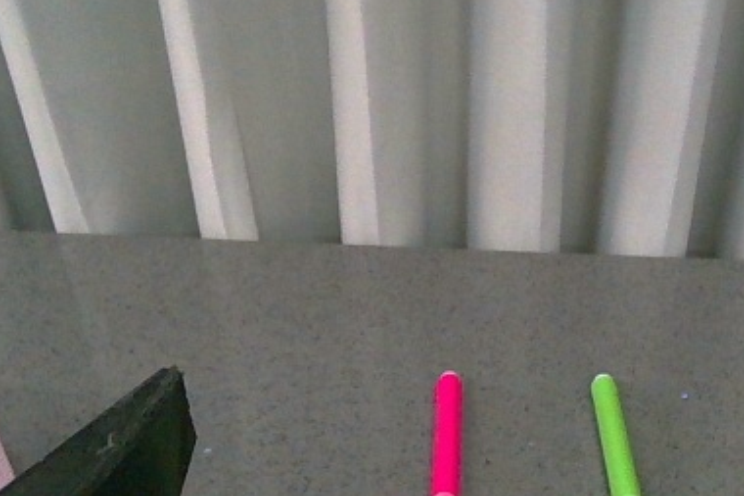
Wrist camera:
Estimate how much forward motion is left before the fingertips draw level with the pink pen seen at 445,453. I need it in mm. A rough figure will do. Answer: 232 mm
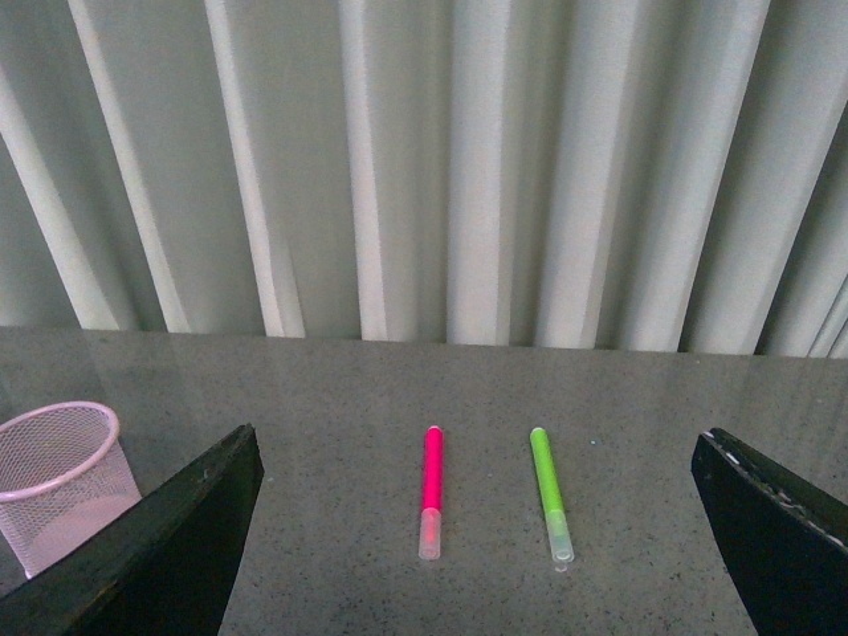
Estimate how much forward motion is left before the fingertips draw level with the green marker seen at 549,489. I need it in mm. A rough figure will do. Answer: 225 mm
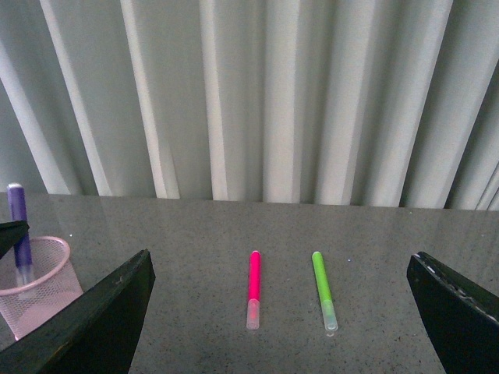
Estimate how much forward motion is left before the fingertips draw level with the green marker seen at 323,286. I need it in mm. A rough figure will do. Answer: 228 mm
